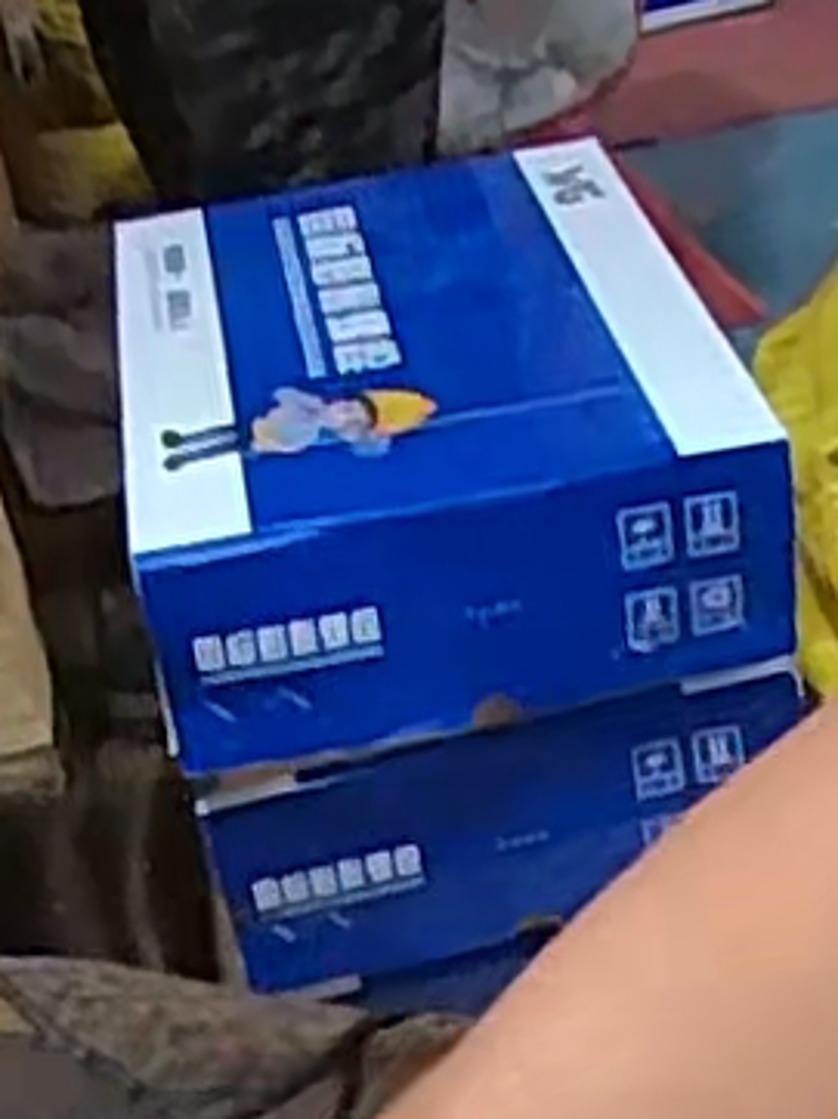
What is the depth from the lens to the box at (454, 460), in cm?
102.0
